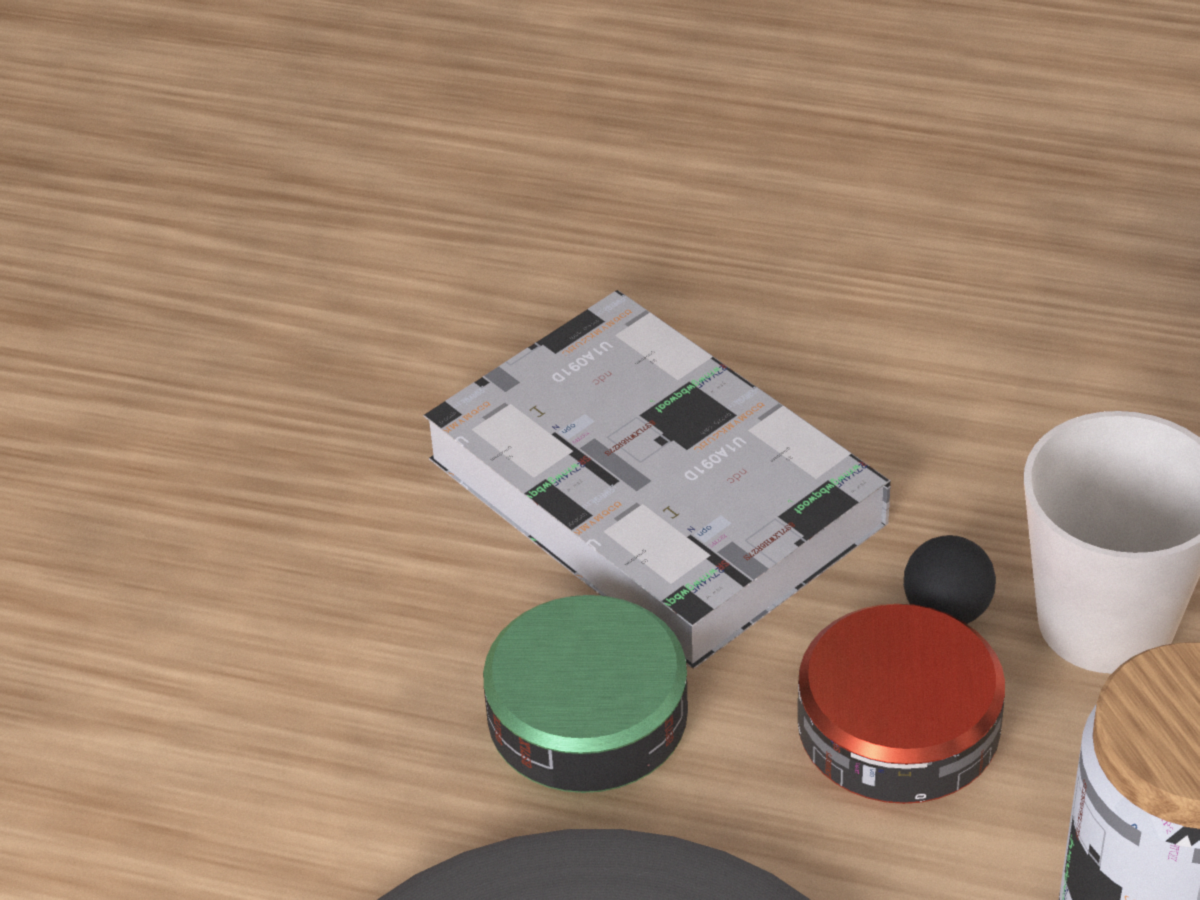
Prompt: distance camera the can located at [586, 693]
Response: About 1.086 m.

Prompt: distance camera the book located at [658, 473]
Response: About 1.181 m.

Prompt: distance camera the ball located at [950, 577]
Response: About 1.122 m.

